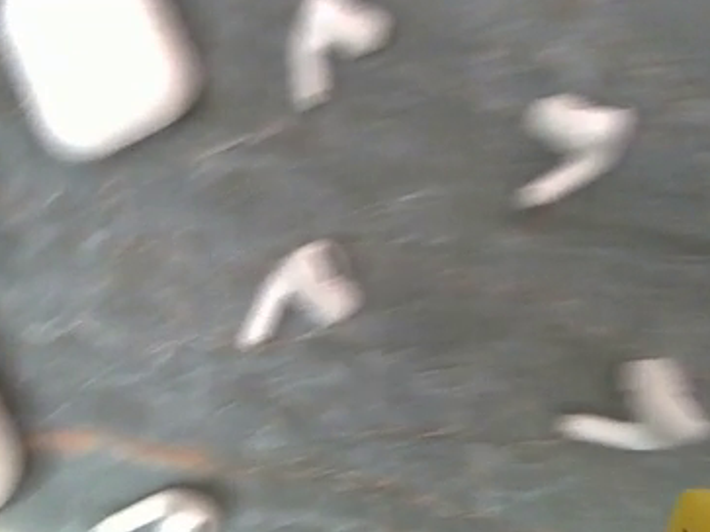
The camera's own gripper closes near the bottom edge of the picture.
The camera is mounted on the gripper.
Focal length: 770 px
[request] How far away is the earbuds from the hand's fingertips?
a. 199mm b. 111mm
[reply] b
